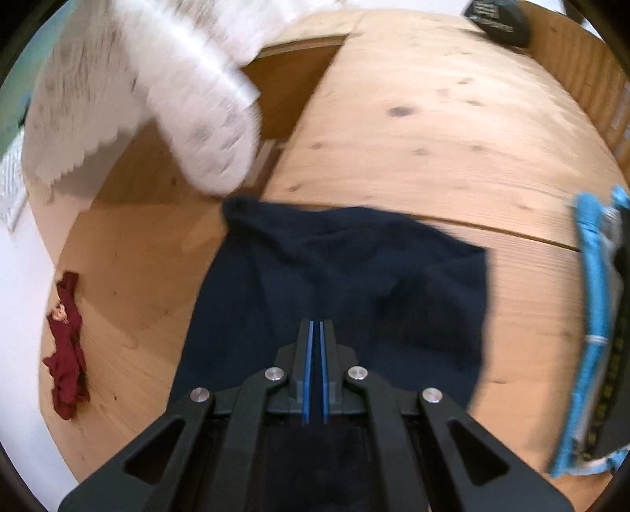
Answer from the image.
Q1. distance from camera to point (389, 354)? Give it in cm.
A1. 16.9 centimeters

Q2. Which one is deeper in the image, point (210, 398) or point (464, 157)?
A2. point (464, 157)

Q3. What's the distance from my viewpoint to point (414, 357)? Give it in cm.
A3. 16.3 centimeters

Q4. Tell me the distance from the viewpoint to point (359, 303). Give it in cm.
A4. 18.9 centimeters

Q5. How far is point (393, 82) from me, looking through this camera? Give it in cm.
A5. 29.7 centimeters

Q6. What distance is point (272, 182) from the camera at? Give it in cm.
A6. 26.8 centimeters

